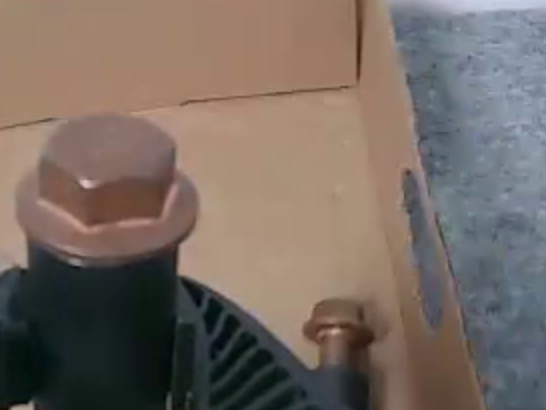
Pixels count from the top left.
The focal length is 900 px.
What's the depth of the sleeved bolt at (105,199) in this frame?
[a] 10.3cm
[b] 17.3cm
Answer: a
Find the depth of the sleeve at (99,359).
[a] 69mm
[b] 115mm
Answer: b
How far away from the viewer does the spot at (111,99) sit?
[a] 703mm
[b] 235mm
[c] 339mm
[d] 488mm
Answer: c
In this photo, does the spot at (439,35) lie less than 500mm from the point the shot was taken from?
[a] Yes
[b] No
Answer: a
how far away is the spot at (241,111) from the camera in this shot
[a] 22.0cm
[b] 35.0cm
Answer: b
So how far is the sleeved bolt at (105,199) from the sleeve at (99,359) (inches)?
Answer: 0.9in
